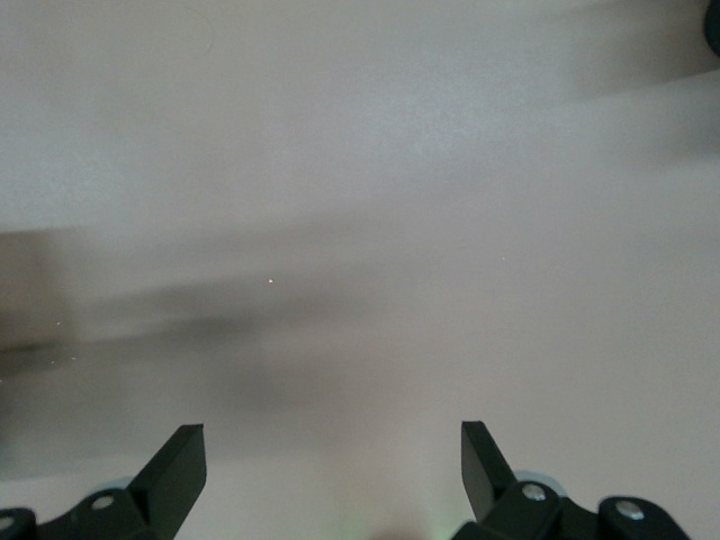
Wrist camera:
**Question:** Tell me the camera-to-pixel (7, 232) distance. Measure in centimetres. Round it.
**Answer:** 58 cm.

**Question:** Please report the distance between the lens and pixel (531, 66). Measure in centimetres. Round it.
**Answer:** 52 cm.

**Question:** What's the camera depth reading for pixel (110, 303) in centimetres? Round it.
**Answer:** 60 cm.

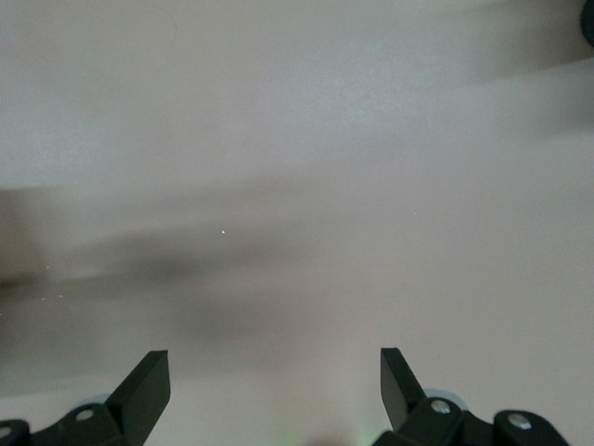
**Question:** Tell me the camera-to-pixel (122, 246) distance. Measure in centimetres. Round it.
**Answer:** 59 cm.

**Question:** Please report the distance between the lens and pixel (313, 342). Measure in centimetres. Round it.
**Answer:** 63 cm.

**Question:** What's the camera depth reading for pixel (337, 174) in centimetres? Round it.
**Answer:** 56 cm.

